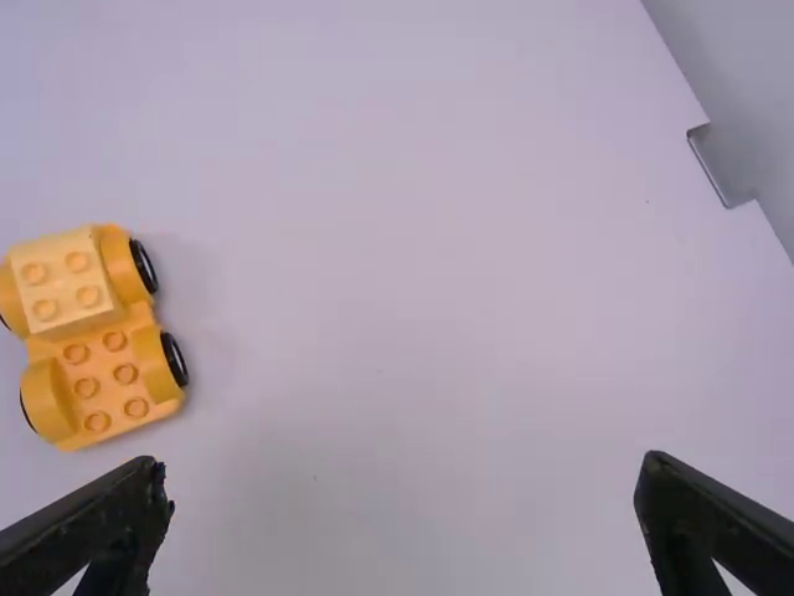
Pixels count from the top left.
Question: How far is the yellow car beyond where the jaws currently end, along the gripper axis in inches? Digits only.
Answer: 4.1

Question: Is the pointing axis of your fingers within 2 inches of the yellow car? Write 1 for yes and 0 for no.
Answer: 0

